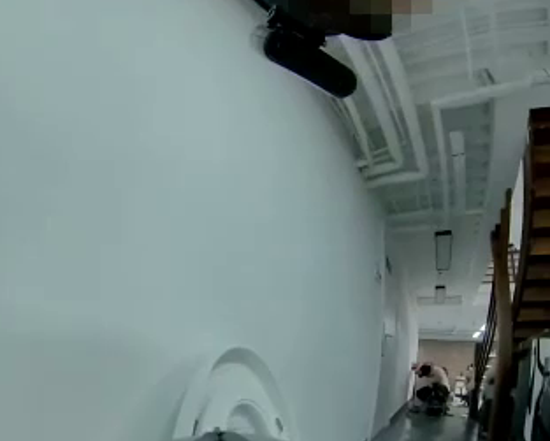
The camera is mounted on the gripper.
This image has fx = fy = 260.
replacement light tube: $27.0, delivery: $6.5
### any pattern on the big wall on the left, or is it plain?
plain and smooth

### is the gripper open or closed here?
can't tell from this view

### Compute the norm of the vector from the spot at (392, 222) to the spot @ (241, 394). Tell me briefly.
The distance is about 3.0 metres.

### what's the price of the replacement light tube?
The replacement light tube costs $27.0.

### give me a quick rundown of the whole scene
A large pale wall fills the left side, with a dark rounded object at the top and a white curved piece at the bottom. On the right, a long indoor space runs back under a ceiling with pipes and hanging lights. There's brown wooden structure along the right edge and what looks like a person bent over in the distance.

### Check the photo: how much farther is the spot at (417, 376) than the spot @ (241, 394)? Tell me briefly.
It's 3.8 metres farther away.

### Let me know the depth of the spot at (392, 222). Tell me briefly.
About 3.1 metres.

